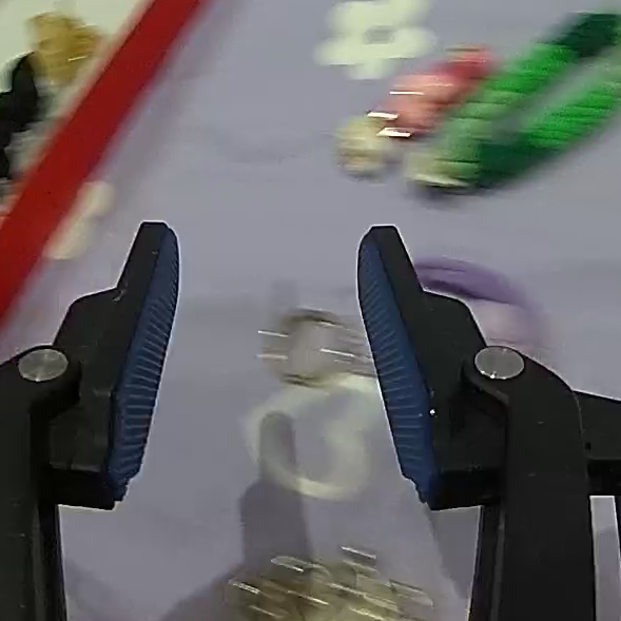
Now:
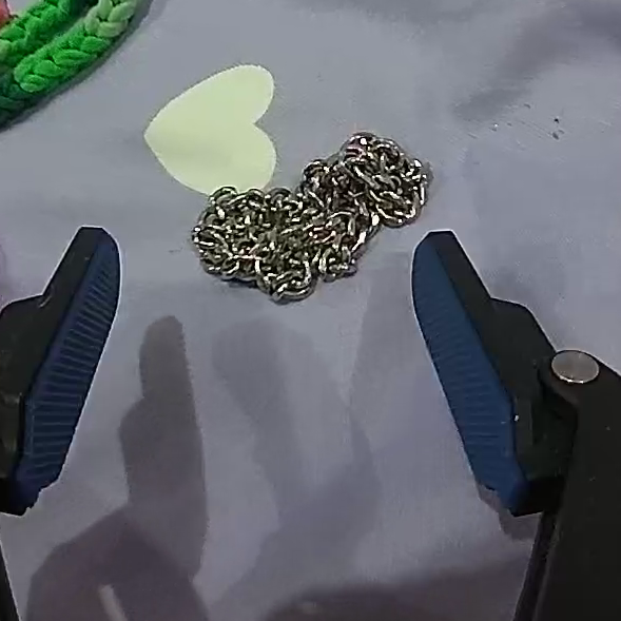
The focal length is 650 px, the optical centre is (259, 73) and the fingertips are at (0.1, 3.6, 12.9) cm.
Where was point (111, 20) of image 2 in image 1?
[620, 80]
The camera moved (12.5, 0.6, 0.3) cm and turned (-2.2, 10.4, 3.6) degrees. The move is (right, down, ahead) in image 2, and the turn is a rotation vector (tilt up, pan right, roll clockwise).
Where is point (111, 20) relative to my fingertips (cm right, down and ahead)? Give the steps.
Match in image 1: (620, 80)
Lens distortion: too large to triangulate
Depth ≈ 19.8 cm
Right of the camera = (x - centre x) * depth / focal length = (111 - 259) * 19.8 / 650 = -4.5 cm
Down from the camera = (y - centre y) * depth / focal length = (20 - 73) * 19.8 / 650 = -1.6 cm
From the fingertips = (right, down, depth) - fingertips = (-4.5, -1.6, 19.8) - (0.1, 3.6, 12.9) = (-4.6, -5.2, 6.9) cm
Between the fingers? no
